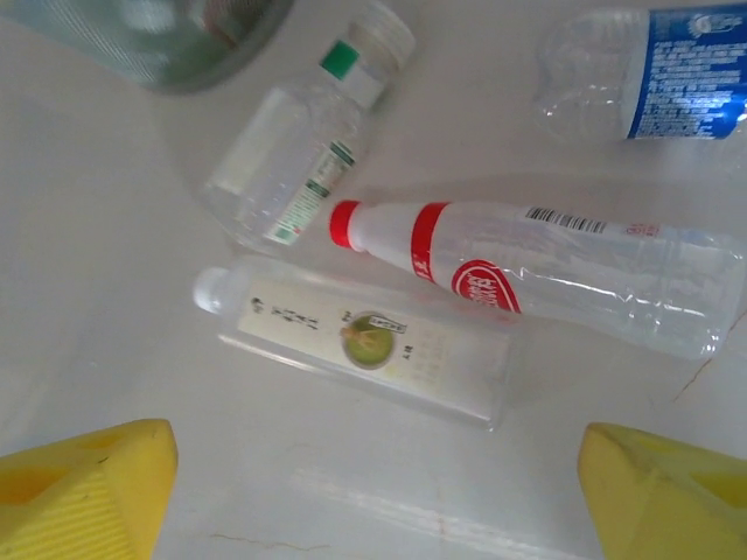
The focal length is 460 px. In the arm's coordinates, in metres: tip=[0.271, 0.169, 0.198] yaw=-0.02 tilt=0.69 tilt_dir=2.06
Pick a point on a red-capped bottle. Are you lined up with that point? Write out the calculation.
Red-capped bottle: at (514, 274)
Spot straight below the gripper: (478, 384)
Gap right in the image ~ 0.017 m
Gap up in the image ~ 0.050 m
Image right, in the arm's axes = (cos(yaw), sin(yaw)) = (cos(-0.02), sin(-0.02)) = (1.000, -0.020)
Image up, in the arm's axes = (-sin(yaw), cos(yaw)) = (0.020, 1.000)
Move = gap right * image right + gap up * image up = 0.017 * (1.000, -0.020) + 0.050 * (0.020, 1.000) = (0.018, 0.050) m
Target = tip + move = (0.271, 0.169) + (0.018, 0.050) = (0.289, 0.219) m
Distance to move = sqrt(0.018**2 + 0.050**2) = 0.053 m
Lined up (within 0.02 m)? 0.053 >= 0.02, so no
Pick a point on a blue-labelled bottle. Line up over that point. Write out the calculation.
Blue-labelled bottle: at (654, 76)
Spot straight below the gripper: (478, 384)
Gap right in the image ~ 0.078 m
Gap up in the image ~ 0.134 m
Image right, in the arm's axes = (cos(yaw), sin(yaw)) = (cos(-0.02), sin(-0.02)) = (1.000, -0.020)
Image up, in the arm's axes = (-sin(yaw), cos(yaw)) = (0.020, 1.000)
Move = gap right * image right + gap up * image up = 0.078 * (1.000, -0.020) + 0.134 * (0.020, 1.000) = (0.081, 0.132) m
Target = tip + move = (0.271, 0.169) + (0.081, 0.132) = (0.352, 0.301) m
Distance to move = sqrt(0.081**2 + 0.132**2) = 0.155 m
Already lined up (within 0.02 m)? 0.155 >= 0.02, so no
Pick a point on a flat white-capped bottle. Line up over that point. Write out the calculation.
Flat white-capped bottle: at (374, 344)
Spot straight below the gripper: (478, 384)
Gap right in the image ~ -0.051 m
Gap up in the image ~ 0.017 m
Image right, in the arm's axes = (cos(yaw), sin(yaw)) = (cos(-0.02), sin(-0.02)) = (1.000, -0.020)
Image up, in the arm's axes = (-sin(yaw), cos(yaw)) = (0.020, 1.000)
Move = gap right * image right + gap up * image up = -0.051 * (1.000, -0.020) + 0.017 * (0.020, 1.000) = (-0.051, 0.018) m
Target = tip + move = (0.271, 0.169) + (-0.051, 0.018) = (0.220, 0.187) m
Distance to move = sqrt((-0.051)**2 + 0.018**2) = 0.054 m
Already lined up (within 0.02 m)? 0.054 >= 0.02, so no
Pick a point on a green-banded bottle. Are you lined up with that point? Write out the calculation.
Green-banded bottle: at (304, 146)
Spot straight below the gripper: (478, 384)
Gap right in the image ~ -0.104 m
Gap up in the image ~ 0.135 m
Image right, in the arm's axes = (cos(yaw), sin(yaw)) = (cos(-0.02), sin(-0.02)) = (1.000, -0.020)
Image up, in the arm's axes = (-sin(yaw), cos(yaw)) = (0.020, 1.000)
Move = gap right * image right + gap up * image up = -0.104 * (1.000, -0.020) + 0.135 * (0.020, 1.000) = (-0.101, 0.137) m
Target = tip + move = (0.271, 0.169) + (-0.101, 0.137) = (0.170, 0.306) m
Distance to move = sqrt((-0.101)**2 + 0.137**2) = 0.170 m
Lined up (within 0.02 m)? 0.170 >= 0.02, so no
